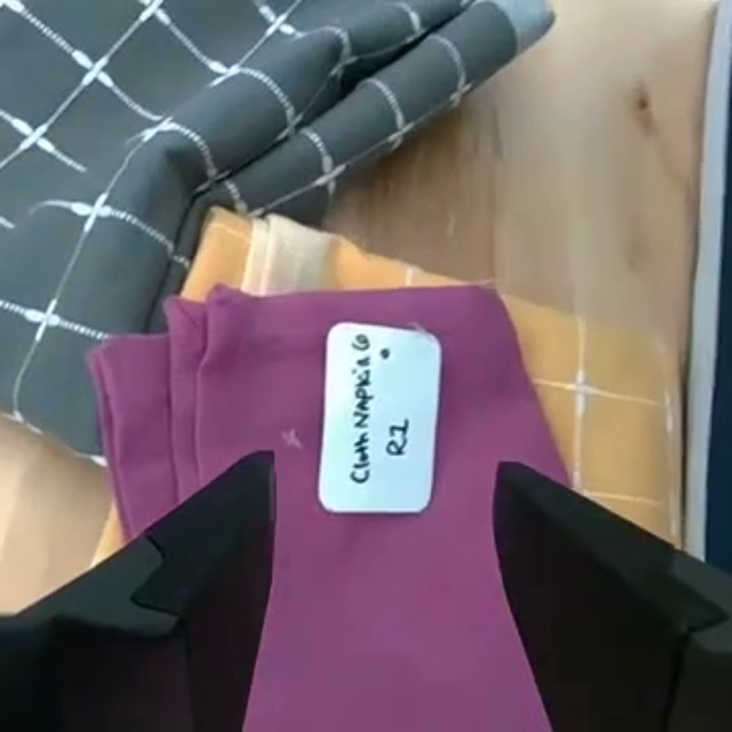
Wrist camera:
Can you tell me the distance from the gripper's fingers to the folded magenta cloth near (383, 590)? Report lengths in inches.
approx. 3.2 inches
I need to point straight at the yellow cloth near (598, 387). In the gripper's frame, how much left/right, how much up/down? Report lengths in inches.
3.3 inches right / 1.2 inches down
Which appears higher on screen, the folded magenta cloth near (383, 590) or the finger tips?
the finger tips
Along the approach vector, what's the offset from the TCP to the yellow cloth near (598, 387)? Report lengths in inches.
approx. 4.5 inches
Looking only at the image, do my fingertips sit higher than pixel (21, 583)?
yes
